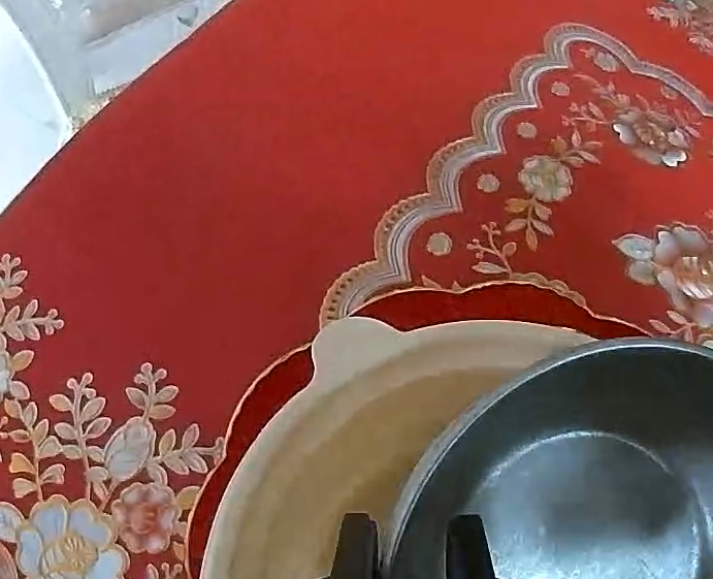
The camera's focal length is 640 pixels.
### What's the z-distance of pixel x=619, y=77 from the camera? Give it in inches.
13.7 in

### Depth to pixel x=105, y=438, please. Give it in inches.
9.5 in

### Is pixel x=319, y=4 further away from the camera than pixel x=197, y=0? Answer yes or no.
No

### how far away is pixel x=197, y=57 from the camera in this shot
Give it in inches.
13.5 in

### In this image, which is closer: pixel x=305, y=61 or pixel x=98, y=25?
Pixel x=305, y=61

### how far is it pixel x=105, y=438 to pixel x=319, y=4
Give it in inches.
10.9 in

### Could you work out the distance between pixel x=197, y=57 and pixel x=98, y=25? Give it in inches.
15.3 in

